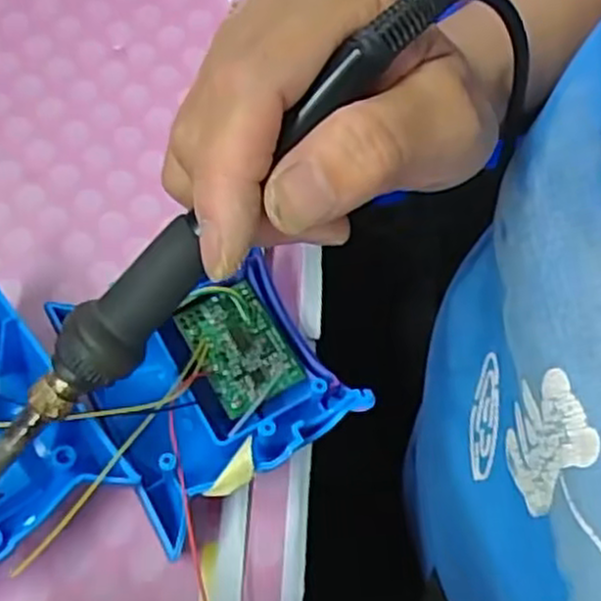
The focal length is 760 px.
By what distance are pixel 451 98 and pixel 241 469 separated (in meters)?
0.127

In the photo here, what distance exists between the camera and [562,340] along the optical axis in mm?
250

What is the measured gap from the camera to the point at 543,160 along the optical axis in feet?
0.874

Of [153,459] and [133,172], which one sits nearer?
[153,459]

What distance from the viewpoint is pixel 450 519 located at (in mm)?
329

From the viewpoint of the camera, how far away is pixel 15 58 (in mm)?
334

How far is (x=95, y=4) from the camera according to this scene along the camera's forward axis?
343 mm

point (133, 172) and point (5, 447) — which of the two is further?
point (133, 172)

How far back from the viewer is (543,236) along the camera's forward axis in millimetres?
259

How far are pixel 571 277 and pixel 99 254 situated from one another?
0.579ft

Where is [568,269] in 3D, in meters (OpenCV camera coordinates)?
(0.087, -0.010, 0.248)

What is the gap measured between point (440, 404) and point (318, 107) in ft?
0.610

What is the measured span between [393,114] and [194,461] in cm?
13.5

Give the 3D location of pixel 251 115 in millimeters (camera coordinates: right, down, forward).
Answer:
(-12, -44, 180)

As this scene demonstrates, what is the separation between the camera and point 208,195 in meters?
0.186

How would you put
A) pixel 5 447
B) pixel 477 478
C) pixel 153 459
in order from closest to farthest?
pixel 5 447, pixel 153 459, pixel 477 478

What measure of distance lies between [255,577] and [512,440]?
0.108 metres

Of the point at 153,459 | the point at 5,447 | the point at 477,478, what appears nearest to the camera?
the point at 5,447

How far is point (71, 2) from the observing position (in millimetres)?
342

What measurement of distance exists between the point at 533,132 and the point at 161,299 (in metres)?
0.157

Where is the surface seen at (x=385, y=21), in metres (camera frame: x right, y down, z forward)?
(0.021, -0.070, 0.188)

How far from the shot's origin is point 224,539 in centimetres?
26.3

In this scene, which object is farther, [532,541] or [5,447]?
[532,541]
